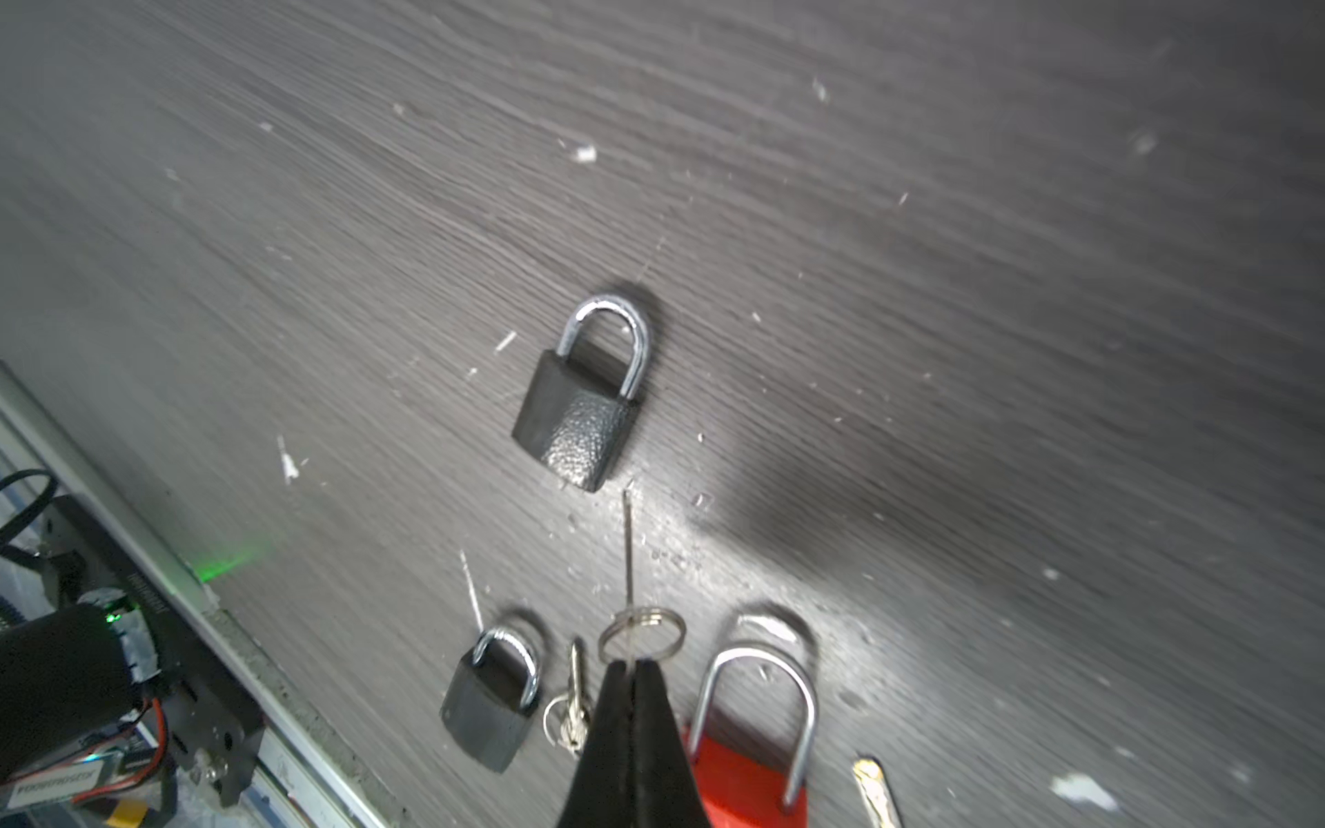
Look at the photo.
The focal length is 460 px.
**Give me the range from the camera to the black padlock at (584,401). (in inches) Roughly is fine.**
Looks like 5 in.

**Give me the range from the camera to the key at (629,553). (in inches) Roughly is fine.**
Looks like 6 in.

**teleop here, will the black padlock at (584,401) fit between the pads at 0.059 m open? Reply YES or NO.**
YES

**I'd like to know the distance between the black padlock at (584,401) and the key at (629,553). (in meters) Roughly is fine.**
Looks like 0.05 m.

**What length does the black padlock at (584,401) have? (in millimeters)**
Probably 51 mm.

